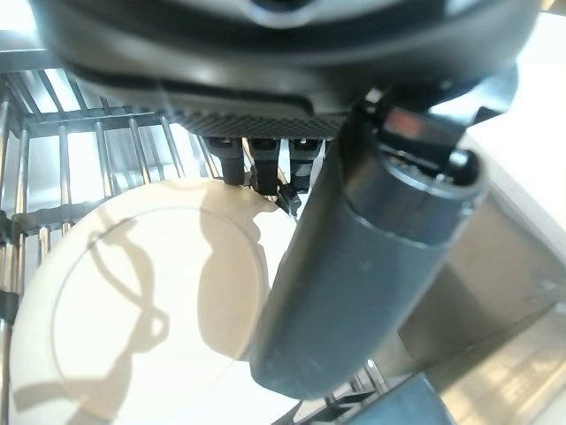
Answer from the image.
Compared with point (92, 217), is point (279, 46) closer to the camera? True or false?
True
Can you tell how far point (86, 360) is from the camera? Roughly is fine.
The distance from the camera to point (86, 360) is 0.13 metres.
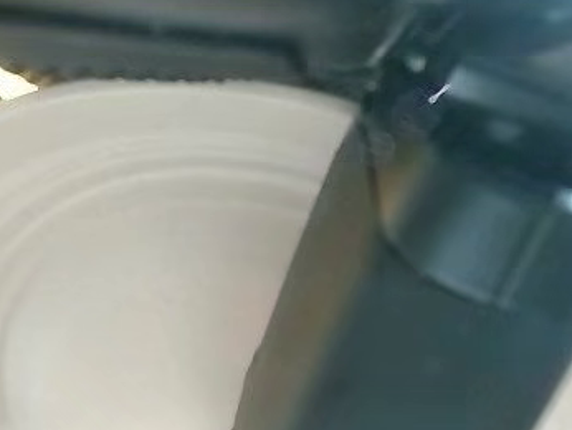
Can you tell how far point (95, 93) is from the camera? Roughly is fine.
The distance from the camera to point (95, 93) is 0.06 metres.
